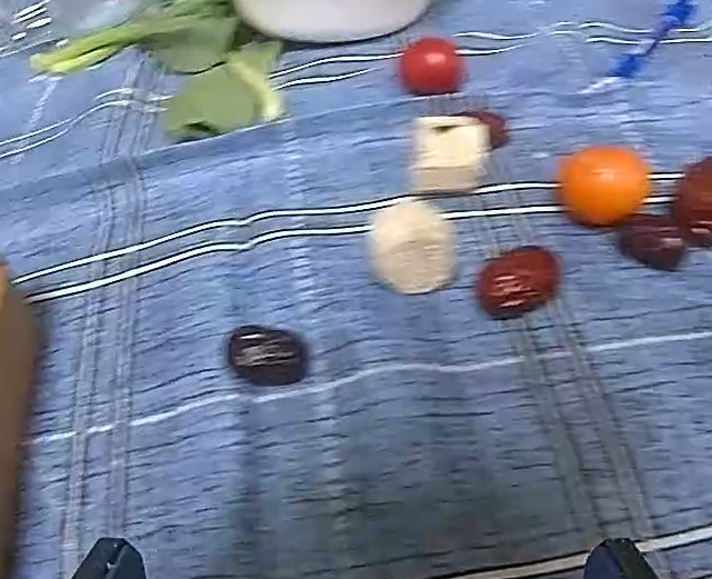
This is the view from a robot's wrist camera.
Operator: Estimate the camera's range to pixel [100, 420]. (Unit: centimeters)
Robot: The camera is separated from pixel [100, 420] by 21.7 cm.
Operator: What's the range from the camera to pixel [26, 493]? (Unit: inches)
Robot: In this image, the depth of pixel [26, 493] is roughly 7.9 in.
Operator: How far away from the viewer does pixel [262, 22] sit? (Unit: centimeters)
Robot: Pixel [262, 22] appears at a camera distance of 36.0 cm.
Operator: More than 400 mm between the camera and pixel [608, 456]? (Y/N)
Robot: N
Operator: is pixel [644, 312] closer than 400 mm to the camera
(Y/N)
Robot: Y
